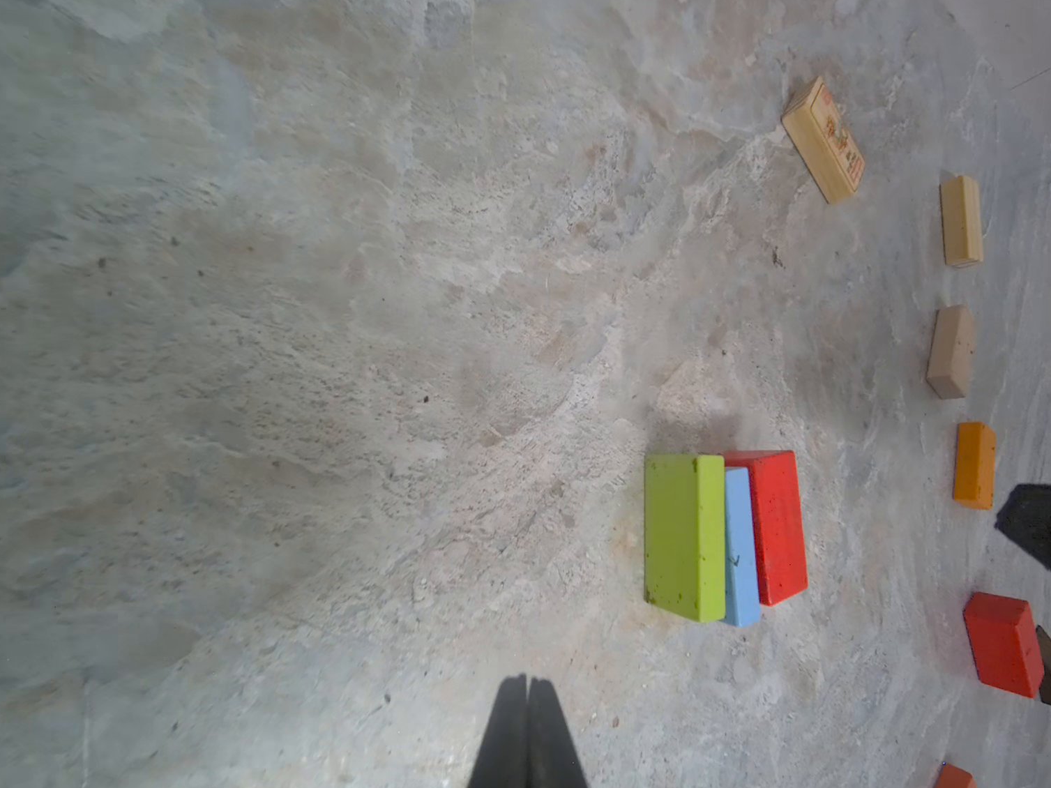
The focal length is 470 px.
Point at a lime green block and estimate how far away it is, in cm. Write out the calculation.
Pixel: (683, 479)
Endpoints: (644, 538), (724, 538)
Span in the image = 724 − 644 = 80 px
Actual span ≈ 3.2 cm
Depth = focal length × actual span ÷ span in the image = 470 × 3.2 ÷ 80 = 18.8 cm
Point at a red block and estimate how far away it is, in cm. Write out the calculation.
Pixel: (772, 467)
Endpoints: (758, 451), (794, 594)
Span in the image = √((794 − 758)² + (594 − 451)²) = 147 px
Actual span ≈ 6.3 cm
Depth = focal length × actual span ÷ span in the image = 470 × 6.3 ÷ 147 = 20.1 cm
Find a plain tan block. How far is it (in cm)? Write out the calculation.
Pixel: (953, 330)
Endpoints: (946, 398), (959, 305)
Span in the image = √((959 − 946)² + (398 − 305)²) = 94 px
Actual span ≈ 6.6 cm
Depth = focal length × actual span ÷ span in the image = 470 × 6.6 ÷ 94 = 33.0 cm
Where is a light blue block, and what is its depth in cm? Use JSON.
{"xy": [744, 584], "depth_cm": 19.4}
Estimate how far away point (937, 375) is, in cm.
34.0
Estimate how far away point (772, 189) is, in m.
0.26
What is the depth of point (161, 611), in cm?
12.3
